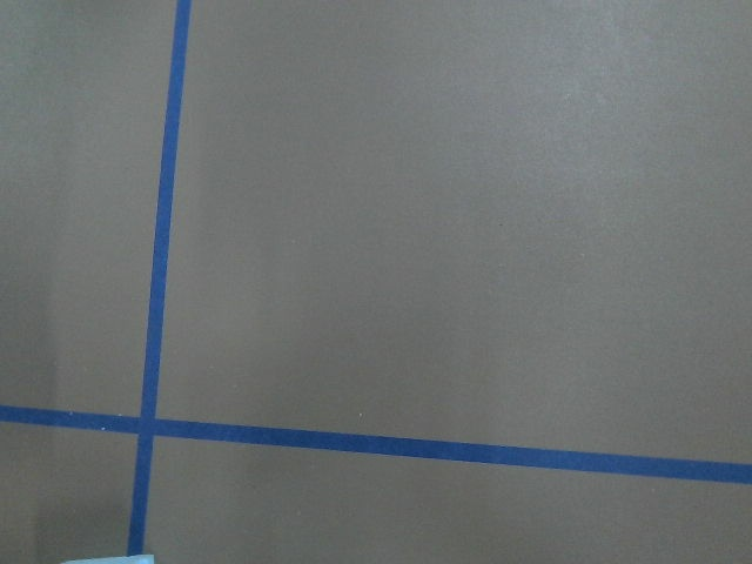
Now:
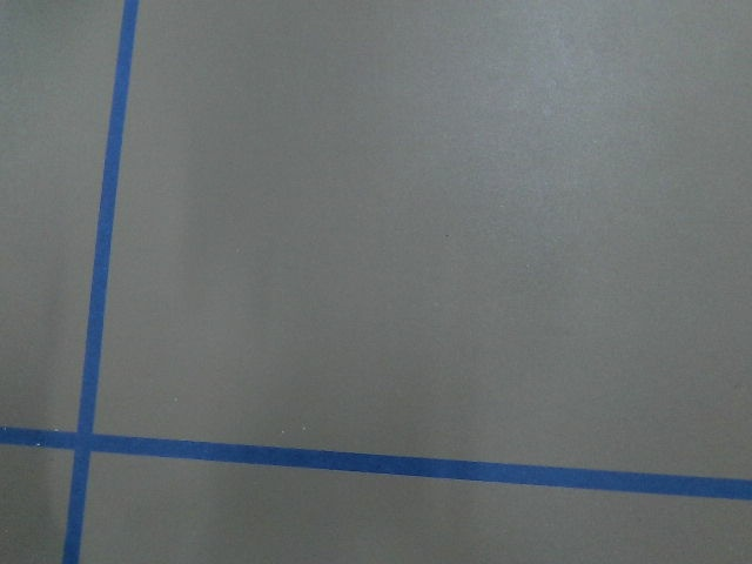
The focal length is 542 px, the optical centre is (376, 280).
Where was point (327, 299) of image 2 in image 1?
[380, 288]
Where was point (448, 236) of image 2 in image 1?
[500, 226]
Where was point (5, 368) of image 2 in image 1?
[70, 356]
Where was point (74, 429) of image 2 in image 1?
[137, 414]
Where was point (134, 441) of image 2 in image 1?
[195, 426]
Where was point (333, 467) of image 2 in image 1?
[388, 452]
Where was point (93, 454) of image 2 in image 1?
[156, 438]
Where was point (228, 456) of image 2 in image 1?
[286, 441]
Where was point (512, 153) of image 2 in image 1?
[565, 142]
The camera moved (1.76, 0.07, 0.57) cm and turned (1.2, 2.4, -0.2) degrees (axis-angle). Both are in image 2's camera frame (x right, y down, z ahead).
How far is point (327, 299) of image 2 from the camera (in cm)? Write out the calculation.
Same point in image 1: (380, 288)
Lens distortion: small
With the camera's turn undone = (380, 288) rotated by (-1.2, -2.4, 0.2) degrees = (357, 299)
Parallax in x = 357 - 327 = 30 px
Pixels from centre = 357 - 376 = -19 px
Depth = (focal length × move right - pixels from centre × move ahead) / parallax = (542 × 1.76 - (-19) × 0.57) / 30 = (953.92 - (-10.83)) / 30 = 964.75 / 30 = 32.2 cm
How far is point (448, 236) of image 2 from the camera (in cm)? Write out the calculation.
Same point in image 1: (500, 226)
Lens distortion: small
With the camera's turn undone = (500, 226) rotated by (-1.2, -2.4, 0.2) degrees = (476, 238)
Parallax in x = 476 - 448 = 28 px
Pixels from centre = 476 - 376 = 100 px
Depth = (focal length × move right - pixels from centre × move ahead) / parallax = (542 × 1.76 - 100 × 0.57) / 28 = (953.92 - 57) / 28 = 896.92 / 28 = 32.0 cm
